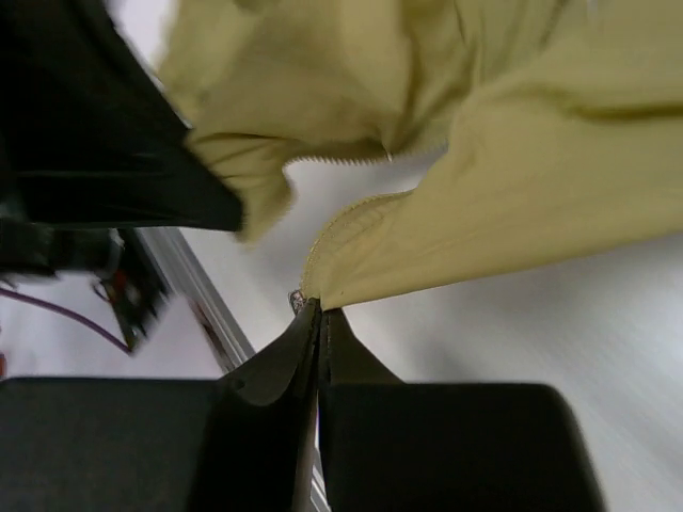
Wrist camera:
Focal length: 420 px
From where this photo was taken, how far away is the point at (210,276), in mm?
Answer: The depth is 392 mm.
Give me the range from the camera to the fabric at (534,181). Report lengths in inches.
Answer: Close to 7.6 in.
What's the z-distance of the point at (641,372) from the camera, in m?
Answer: Estimated at 0.188 m.
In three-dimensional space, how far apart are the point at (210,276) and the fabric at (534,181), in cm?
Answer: Around 29.5 cm, point to point.
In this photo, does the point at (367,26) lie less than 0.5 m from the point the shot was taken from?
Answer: Yes
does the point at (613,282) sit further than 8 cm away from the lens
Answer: Yes
